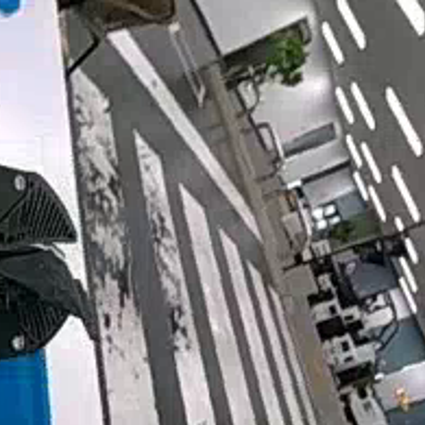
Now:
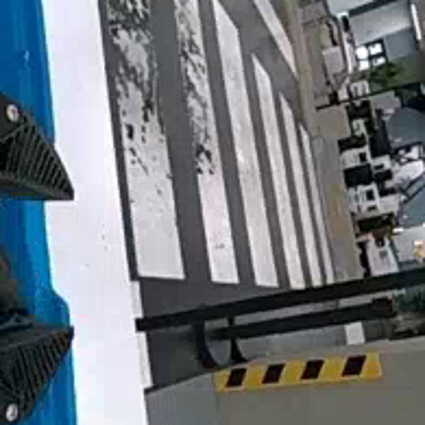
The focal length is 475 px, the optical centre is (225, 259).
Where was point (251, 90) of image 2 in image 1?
[221, 262]
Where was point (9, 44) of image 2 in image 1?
[17, 410]
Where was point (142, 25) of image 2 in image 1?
[117, 219]
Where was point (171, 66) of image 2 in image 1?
[144, 252]
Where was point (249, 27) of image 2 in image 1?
[214, 206]
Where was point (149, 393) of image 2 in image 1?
out of view
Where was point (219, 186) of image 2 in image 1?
[196, 361]
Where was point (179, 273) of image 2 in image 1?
out of view
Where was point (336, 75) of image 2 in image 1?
[298, 235]
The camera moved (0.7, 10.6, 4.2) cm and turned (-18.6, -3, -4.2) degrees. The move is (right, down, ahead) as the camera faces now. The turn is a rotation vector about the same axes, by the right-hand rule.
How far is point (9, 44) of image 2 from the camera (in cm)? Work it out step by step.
Same point in image 1: (17, 410)
Lens distortion: small
Without the rotation = (17, 410) rotated by (18.6, 3, 4.2) degrees = (50, 236)
Shift in y = 236 - 44 = 192 px
Pixels from centre = 236 - 259 = -23 px
Depth = (focal length * move down - pixels from centre * move ahead) / shift = (475 * 10.6 - (-23) * 4.2) / 192 = (5035 - (-96.6)) / 192 = 5131.6 / 192 = 26.7 cm
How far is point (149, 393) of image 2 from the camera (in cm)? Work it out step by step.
Same point in image 1: out of view, so can't triangulate
Depth by eye ~ 179.0 cm
